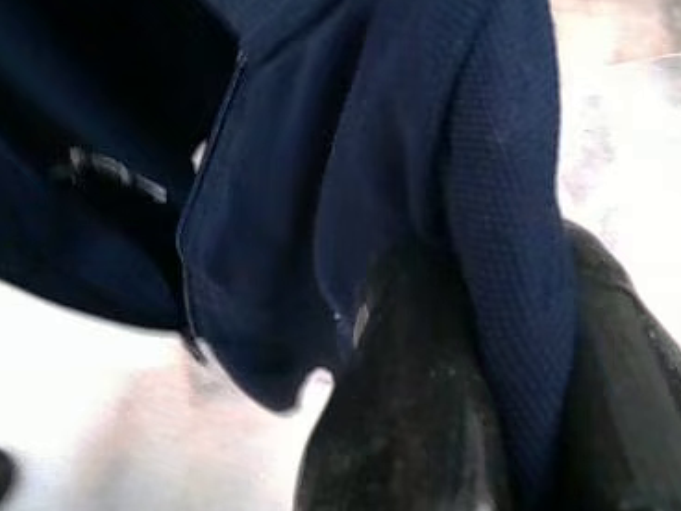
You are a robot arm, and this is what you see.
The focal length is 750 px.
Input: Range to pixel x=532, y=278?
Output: Around 6.1 cm.
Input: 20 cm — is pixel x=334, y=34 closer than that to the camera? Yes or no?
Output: Yes.
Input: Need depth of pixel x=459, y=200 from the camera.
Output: Around 6.5 cm.
